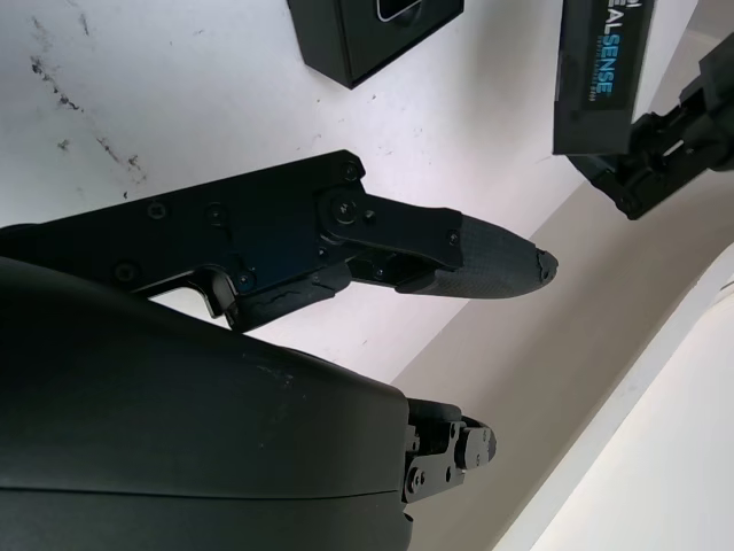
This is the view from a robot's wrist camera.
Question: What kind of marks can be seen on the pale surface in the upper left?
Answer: Dark scuffs and specks

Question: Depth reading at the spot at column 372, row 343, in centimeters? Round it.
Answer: 57

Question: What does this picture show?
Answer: A close-up view of black robotic gripper fingers over a scuffed white surface, with black boxes and another robotic gripper nearby.

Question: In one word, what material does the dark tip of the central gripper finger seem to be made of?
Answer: Rubber

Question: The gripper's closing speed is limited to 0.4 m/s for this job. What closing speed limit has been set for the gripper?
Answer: The closing speed limit is 0.4 m/s.

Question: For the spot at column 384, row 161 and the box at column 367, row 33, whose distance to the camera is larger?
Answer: spot at column 384, row 161

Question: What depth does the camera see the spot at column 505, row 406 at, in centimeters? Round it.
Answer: 78

